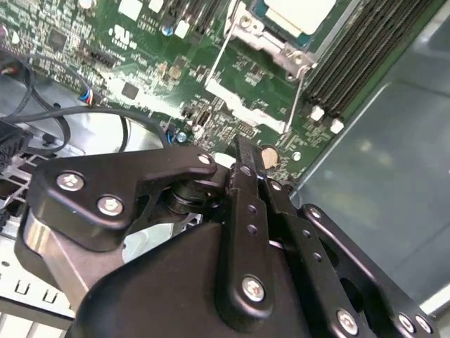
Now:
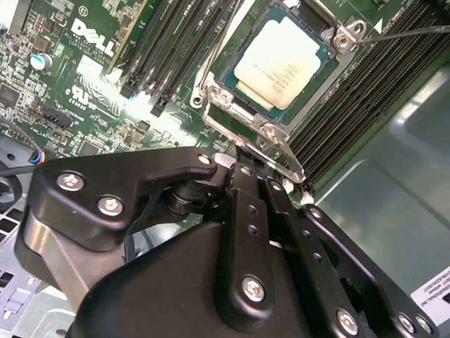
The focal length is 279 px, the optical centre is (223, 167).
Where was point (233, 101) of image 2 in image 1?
[263, 30]
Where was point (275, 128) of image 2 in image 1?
[304, 56]
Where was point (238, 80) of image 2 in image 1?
[268, 7]
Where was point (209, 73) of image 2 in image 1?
[240, 4]
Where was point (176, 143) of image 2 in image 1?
[210, 78]
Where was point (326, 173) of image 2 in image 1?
[353, 101]
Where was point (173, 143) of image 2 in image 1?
[208, 79]
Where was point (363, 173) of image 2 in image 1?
[389, 94]
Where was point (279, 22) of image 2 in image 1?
out of view
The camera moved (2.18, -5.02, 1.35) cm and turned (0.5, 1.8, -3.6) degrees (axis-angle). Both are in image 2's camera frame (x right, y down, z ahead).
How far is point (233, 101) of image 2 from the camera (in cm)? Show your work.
Same point in image 1: (263, 30)
Lens distortion: small
Corrected for the turn = (263, 30) rotated by (-0.5, -1.8, 3.6) degrees = (262, 36)
Parallax in y = 36 - 101 = -65 px
Pixels from centre = 36 - 167 = -131 px
Depth = (focal length * move down - pixels from centre * move ahead) / parallax = (279 * (-5.02) - (-131) * 1.35) / (-65) = (-1400.58 - (-176.85)) / (-65) = -1223.73 / (-65) = 18.8 cm
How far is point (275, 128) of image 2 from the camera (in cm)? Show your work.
Same point in image 1: (304, 56)
Lens distortion: small
Corrected for the turn = (304, 56) rotated by (-0.5, -1.8, 3.6) degrees = (301, 65)
Parallax in y = 65 - 128 = -63 px
Pixels from centre = 65 - 167 = -102 px
Depth = (focal length * move down - pixels from centre * move ahead) / parallax = (279 * (-5.02) - (-102) * 1.35) / (-63) = (-1400.58 - (-137.7)) / (-63) = -1262.88 / (-63) = 20.0 cm
